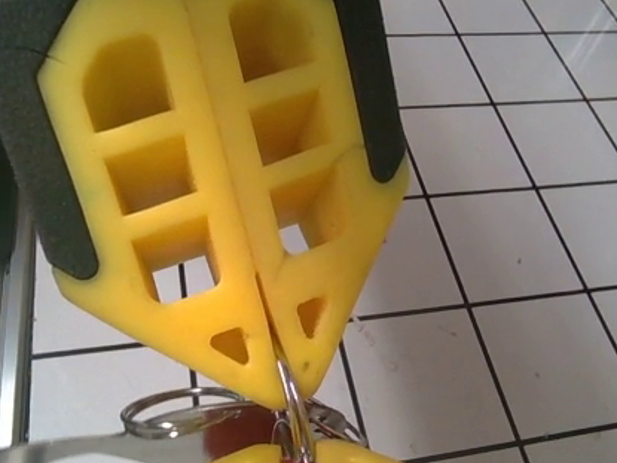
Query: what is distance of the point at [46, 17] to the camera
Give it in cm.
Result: Around 7.0 cm.
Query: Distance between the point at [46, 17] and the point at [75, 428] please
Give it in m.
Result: Best guess: 0.320 m.
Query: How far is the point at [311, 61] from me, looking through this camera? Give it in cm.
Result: It's roughly 8.0 cm from the lens.
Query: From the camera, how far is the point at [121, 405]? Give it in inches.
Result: Its depth is about 13.7 in.
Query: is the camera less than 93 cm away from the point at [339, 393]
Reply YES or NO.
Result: YES
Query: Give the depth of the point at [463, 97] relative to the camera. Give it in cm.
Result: 55.8 cm.
